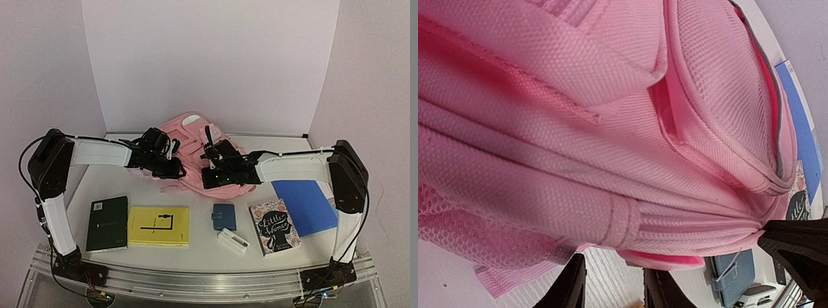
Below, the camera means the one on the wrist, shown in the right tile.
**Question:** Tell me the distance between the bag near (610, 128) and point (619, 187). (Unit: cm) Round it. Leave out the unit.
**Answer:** 2

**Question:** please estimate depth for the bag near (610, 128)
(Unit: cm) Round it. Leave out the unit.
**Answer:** 7

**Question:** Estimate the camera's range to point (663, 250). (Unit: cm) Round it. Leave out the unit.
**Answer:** 7

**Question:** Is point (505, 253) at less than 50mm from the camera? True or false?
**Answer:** false

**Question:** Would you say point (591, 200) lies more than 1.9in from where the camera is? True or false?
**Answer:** true

